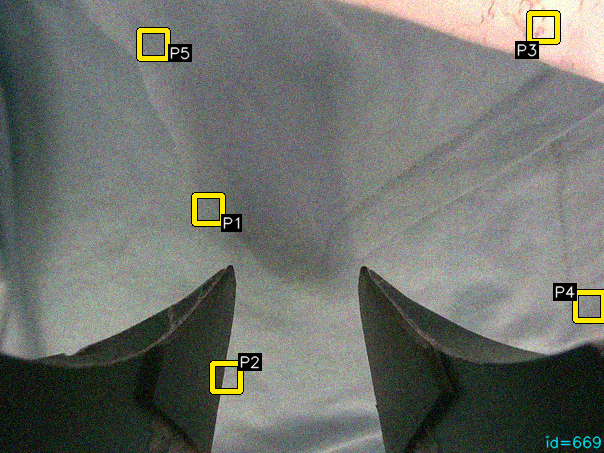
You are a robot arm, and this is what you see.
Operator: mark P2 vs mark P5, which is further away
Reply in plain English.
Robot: Mark P2, it's more distant.
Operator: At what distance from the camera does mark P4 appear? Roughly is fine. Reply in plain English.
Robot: About 20 centimeters from the camera.
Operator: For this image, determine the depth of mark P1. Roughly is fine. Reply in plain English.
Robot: Approximately 16 centimeters.
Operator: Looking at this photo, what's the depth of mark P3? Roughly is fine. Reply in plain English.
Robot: 14 centimeters.
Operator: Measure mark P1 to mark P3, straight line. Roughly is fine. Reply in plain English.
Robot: It comes to 15 centimeters.
